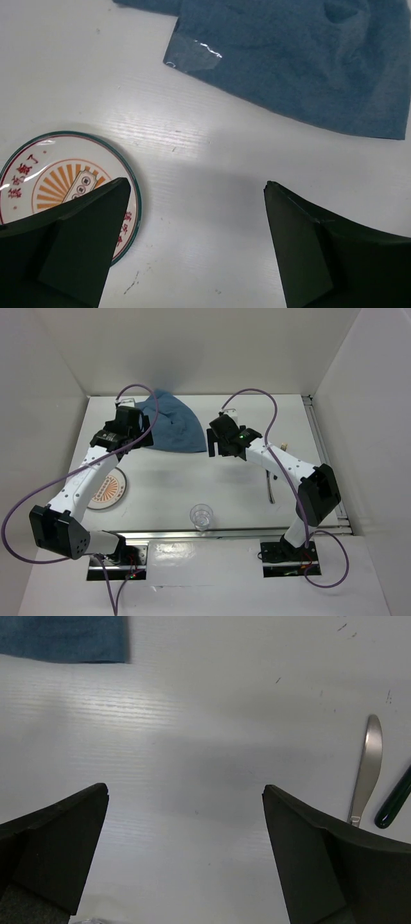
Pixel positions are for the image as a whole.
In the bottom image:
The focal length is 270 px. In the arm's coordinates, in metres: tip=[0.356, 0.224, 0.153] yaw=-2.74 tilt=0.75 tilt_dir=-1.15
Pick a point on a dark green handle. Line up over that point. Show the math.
Dark green handle: at (395, 799)
Going straight down, the gripper lands at: (192, 758)
Offset right in the picture: about 0.217 m
Offset up in the picture: about -0.044 m
Picture right, in the arm's axes = (cos(yaw), sin(yaw)) = (cos(-2.74), sin(-2.74)) = (-0.920, -0.391)
Picture up, in the arm's axes = (-sin(yaw), cos(yaw)) = (0.391, -0.920)
Move = offset right * picture right + offset up * picture up = 0.217 * (-0.920, -0.391) + (-0.044) * (0.391, -0.920) = (-0.217, -0.044) m
Target = tip + move = (0.356, 0.224) + (-0.217, -0.044) = (0.139, 0.180) m
Distance to move = sqrt((-0.217)^2 + (-0.044)^2) = 0.221 m
Already lined up (within 0.02 m)? 0.221 >= 0.02, so no
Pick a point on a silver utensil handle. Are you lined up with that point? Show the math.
Silver utensil handle: at (368, 768)
Going straight down, the gripper lands at: (192, 758)
Offset right in the picture: about 0.188 m
Offset up in the picture: about -0.011 m
Picture right, in the arm's axes = (cos(yaw), sin(yaw)) = (cos(-2.74), sin(-2.74)) = (-0.920, -0.391)
Picture up, in the arm's axes = (-sin(yaw), cos(yaw)) = (0.391, -0.920)
Move = offset right * picture right + offset up * picture up = 0.188 * (-0.920, -0.391) + (-0.011) * (0.391, -0.920) = (-0.177, -0.063) m
Target = tip + move = (0.356, 0.224) + (-0.177, -0.063) = (0.179, 0.161) m
Distance to move = sqrt((-0.177)^2 + (-0.063)^2) = 0.188 m
Lined up (within 0.02 m)? 0.188 >= 0.02, so no
